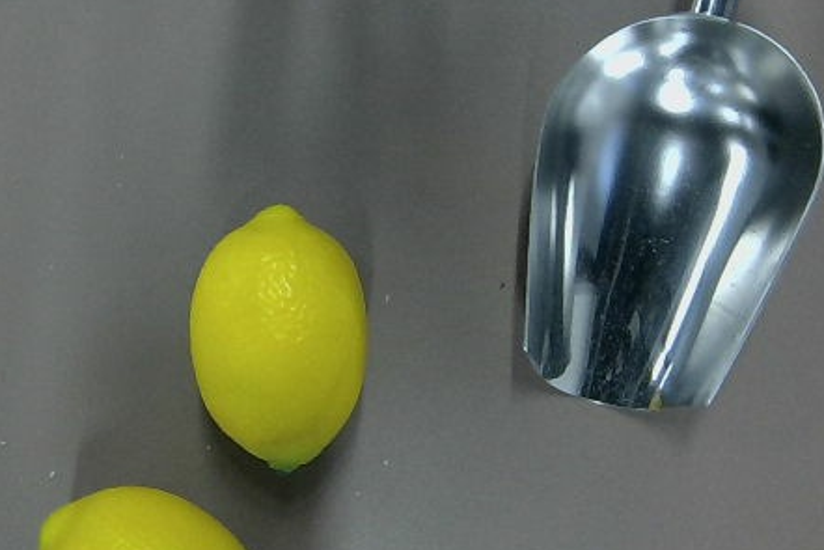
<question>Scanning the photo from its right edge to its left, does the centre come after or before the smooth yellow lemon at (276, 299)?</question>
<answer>before</answer>
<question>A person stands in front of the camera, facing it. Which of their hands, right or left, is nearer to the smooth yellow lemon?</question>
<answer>right</answer>
